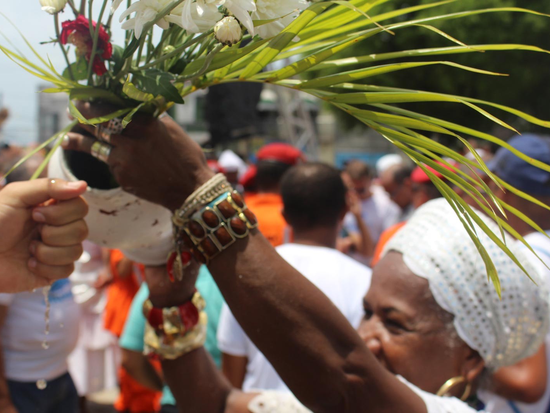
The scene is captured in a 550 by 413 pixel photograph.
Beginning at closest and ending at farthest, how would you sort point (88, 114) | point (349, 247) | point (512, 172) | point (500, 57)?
point (88, 114)
point (512, 172)
point (349, 247)
point (500, 57)

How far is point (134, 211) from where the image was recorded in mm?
1316

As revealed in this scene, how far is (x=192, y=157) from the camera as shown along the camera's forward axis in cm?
125

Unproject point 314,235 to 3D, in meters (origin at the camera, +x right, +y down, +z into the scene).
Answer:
(0.24, 0.18, 3.24)

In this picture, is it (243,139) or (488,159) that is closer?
(488,159)

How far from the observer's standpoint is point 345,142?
37169mm

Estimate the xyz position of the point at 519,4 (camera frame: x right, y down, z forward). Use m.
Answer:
(9.73, -8.01, 21.14)

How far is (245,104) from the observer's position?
19.9ft

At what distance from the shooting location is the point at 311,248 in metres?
2.95

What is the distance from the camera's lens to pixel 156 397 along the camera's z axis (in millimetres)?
4181

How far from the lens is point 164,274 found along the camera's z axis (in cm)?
159

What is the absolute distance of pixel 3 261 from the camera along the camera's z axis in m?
1.37

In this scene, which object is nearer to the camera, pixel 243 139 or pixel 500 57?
pixel 243 139

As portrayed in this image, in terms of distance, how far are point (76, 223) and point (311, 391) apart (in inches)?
28.0

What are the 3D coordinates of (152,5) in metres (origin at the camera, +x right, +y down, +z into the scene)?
(-0.22, -0.36, 0.93)

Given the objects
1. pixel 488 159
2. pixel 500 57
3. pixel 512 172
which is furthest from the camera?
pixel 500 57

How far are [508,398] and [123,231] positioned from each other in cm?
198

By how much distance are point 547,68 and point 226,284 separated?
25868 mm

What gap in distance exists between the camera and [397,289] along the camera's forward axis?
5.74 ft

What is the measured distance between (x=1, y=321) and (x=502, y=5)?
61.4 ft

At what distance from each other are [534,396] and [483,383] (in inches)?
25.7

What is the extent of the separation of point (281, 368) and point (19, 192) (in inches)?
30.8

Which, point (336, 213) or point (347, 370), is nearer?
point (347, 370)
